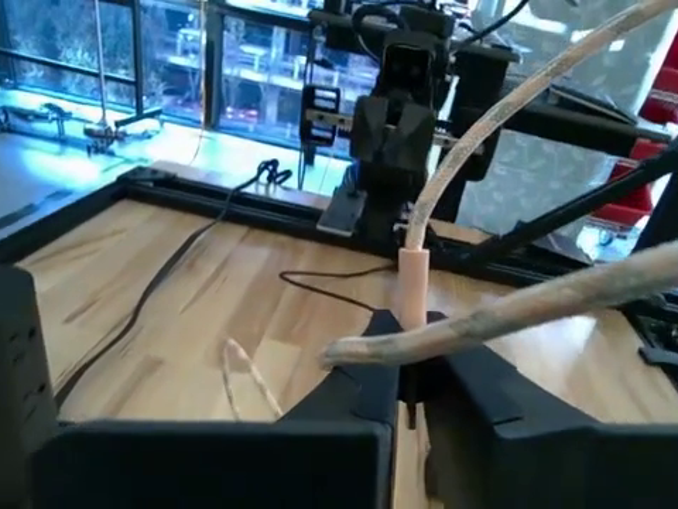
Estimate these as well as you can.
**Question:** What's the distance to the point at [579, 173] from the camera position?
**Answer:** 2.31 m

**Question:** If I'm looking through this camera, how far away is the point at [399, 202]?
**Answer:** 0.62 m

**Question:** the point at [64, 130] further than 6 m from cam
**Answer:** No

**Question:** Range to the point at [665, 342]?
**Answer:** 0.64 m

**Question:** How far away from the viewer does the point at [134, 118] sit?
**Answer:** 3.31 m

